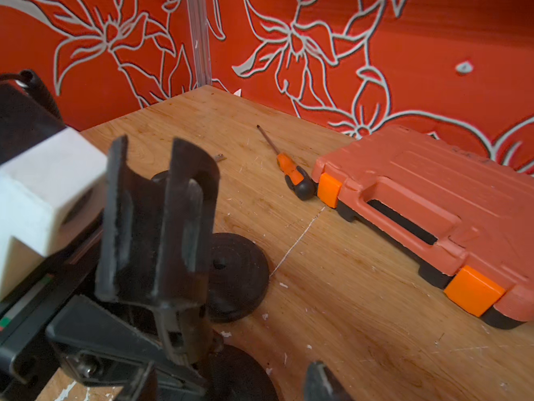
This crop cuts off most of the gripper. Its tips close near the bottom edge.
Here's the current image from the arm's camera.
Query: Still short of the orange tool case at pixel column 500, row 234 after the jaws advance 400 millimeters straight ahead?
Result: No.
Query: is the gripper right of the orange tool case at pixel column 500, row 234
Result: No.
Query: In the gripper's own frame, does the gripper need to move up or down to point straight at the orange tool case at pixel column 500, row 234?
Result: Down.
